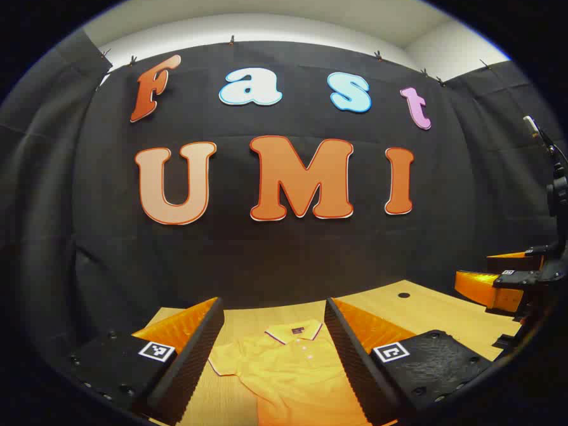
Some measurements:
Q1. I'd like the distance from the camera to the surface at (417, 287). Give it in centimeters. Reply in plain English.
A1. From where the picture was taken, the surface at (417, 287) is about 60.4 cm away.

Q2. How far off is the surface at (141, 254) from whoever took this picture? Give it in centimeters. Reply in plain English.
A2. Along the camera's viewing axis, the surface at (141, 254) is 56.0 cm out.

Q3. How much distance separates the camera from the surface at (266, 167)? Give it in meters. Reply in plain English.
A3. The surface at (266, 167) sits 0.572 m from the camera.

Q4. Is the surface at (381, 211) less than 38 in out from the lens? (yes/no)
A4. Yes.

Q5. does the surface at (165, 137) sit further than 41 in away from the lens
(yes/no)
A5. No.

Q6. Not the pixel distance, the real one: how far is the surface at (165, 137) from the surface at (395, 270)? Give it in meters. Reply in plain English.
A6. The distance of the surface at (165, 137) from the surface at (395, 270) is about 0.942 m.

